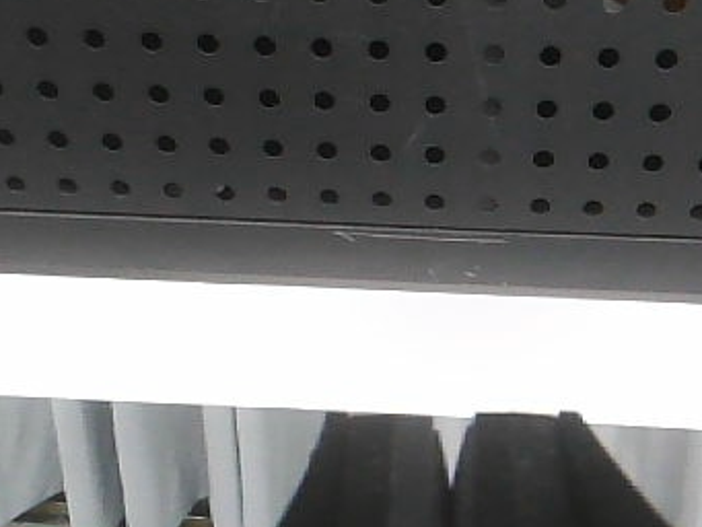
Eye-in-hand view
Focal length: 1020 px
The spot at pixel 367,204 sits 30 cm from the camera.
In camera coordinates, the spot at pixel 595,77 has a depth of 27 cm.
In this image, the depth of the spot at pixel 5,171 is roughly 32 cm.
Taking depth into account, the spot at pixel 281,3 and the spot at pixel 5,171 are 10 cm apart.
The spot at pixel 281,3 sits 27 cm from the camera.
